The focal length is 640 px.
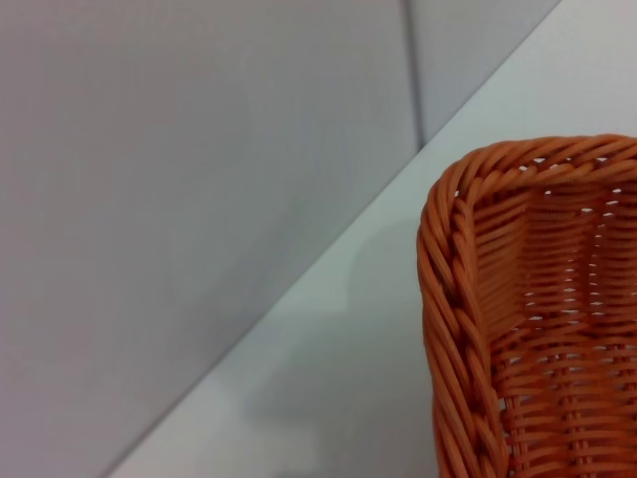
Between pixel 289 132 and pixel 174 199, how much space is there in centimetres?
5.6

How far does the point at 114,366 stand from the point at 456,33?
0.214 m

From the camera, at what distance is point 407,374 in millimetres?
292

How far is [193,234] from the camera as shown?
24.2 centimetres

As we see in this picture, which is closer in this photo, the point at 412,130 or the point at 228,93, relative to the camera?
the point at 228,93

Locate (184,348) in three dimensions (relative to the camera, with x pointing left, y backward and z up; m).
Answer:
(0.059, -0.282, -0.049)

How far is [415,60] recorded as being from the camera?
0.292m

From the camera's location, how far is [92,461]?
0.279 metres

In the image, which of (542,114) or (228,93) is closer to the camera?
(228,93)

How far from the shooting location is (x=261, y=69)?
22.0 centimetres

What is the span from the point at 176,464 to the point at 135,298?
98mm

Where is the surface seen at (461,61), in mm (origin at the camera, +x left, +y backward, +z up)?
(-72, -325, 89)

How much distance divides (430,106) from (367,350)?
12.8 centimetres

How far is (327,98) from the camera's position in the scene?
0.848 ft

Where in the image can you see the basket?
(543, 338)

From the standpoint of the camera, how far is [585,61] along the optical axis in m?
0.353

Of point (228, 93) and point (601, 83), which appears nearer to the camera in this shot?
point (228, 93)

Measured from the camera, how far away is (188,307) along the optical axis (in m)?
0.267
